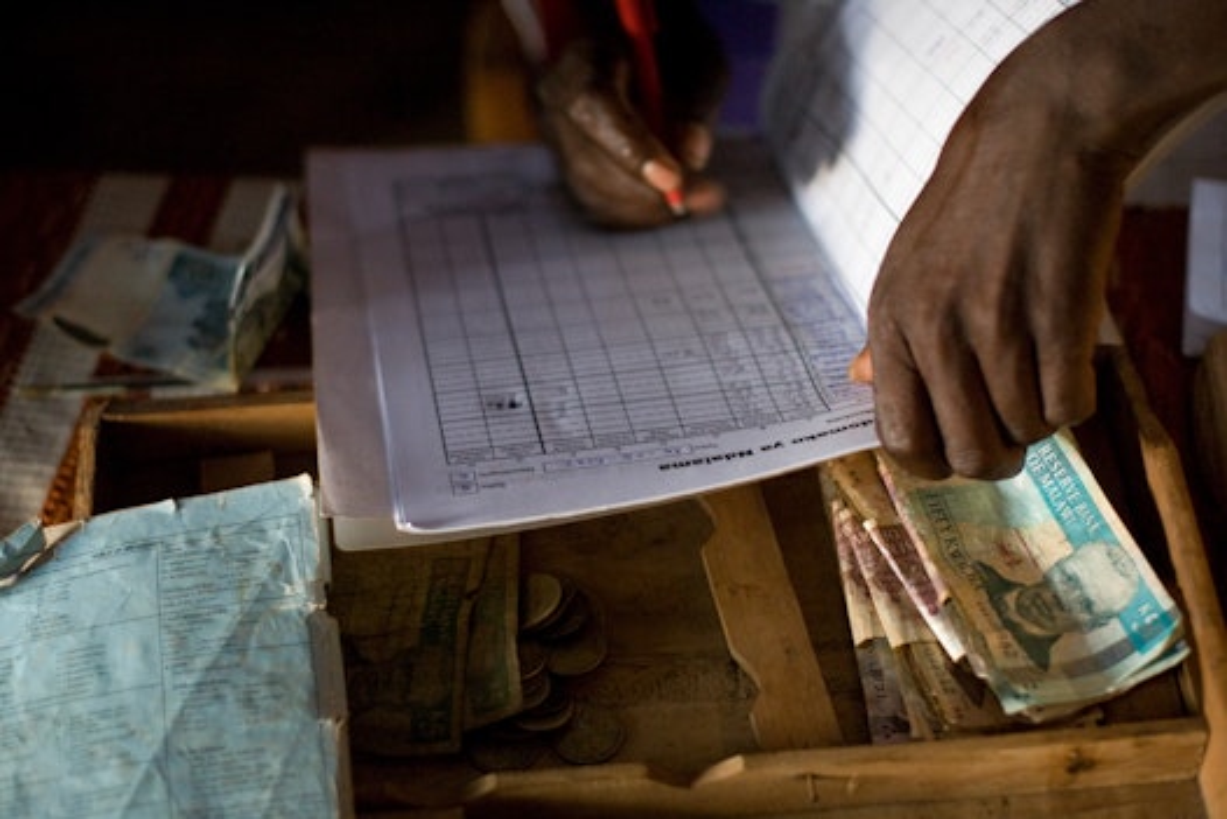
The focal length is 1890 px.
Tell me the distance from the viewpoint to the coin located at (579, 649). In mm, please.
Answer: The depth at the coin located at (579, 649) is 634 mm.
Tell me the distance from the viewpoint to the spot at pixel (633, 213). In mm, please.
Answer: The depth at the spot at pixel (633, 213) is 758 mm.
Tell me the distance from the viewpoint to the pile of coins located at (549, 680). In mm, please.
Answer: The depth at the pile of coins located at (549, 680) is 623 mm.
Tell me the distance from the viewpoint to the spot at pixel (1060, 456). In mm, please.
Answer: The depth at the spot at pixel (1060, 456) is 635 mm.
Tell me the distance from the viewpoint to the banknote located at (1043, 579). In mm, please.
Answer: The depth at the banknote located at (1043, 579) is 618 mm.
